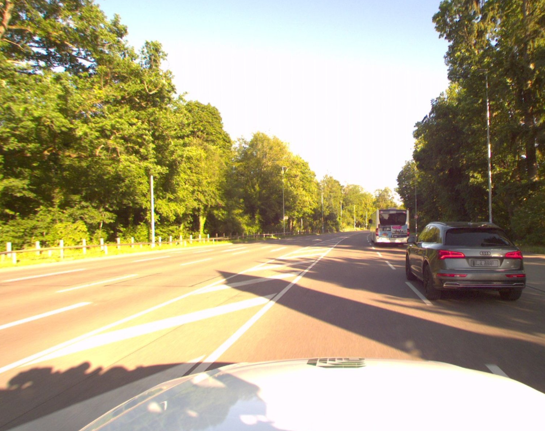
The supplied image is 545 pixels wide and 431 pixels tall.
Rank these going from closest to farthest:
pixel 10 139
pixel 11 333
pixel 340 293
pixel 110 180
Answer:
pixel 11 333 < pixel 340 293 < pixel 10 139 < pixel 110 180

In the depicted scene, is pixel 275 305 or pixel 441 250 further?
pixel 275 305

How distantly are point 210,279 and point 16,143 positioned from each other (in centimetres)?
2019

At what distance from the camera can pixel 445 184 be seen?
31.8m

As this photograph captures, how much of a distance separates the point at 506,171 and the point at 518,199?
4.49m

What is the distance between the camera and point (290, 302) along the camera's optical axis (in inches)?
289

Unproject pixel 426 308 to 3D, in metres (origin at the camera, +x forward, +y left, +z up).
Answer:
(6.17, -2.89, -1.72)

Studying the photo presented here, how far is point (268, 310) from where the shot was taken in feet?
21.6

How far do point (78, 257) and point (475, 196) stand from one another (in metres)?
28.5

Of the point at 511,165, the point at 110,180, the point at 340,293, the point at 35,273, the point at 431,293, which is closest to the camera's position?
the point at 431,293

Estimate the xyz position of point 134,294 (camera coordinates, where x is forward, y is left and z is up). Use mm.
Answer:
(8807, 3093, -1825)

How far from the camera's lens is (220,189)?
4366 cm

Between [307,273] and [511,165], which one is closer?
[307,273]

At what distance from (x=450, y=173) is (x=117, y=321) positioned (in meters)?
32.5

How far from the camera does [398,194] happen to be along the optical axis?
249ft

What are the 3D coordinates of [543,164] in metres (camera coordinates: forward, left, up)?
(23.35, -20.16, 3.75)

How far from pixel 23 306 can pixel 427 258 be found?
27.0 ft

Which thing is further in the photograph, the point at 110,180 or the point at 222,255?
the point at 110,180

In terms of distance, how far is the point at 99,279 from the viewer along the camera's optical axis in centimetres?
1186

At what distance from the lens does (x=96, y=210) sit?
30.3 m

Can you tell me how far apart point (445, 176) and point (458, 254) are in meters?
27.8

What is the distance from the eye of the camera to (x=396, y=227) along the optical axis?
975 inches

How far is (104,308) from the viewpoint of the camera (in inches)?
295
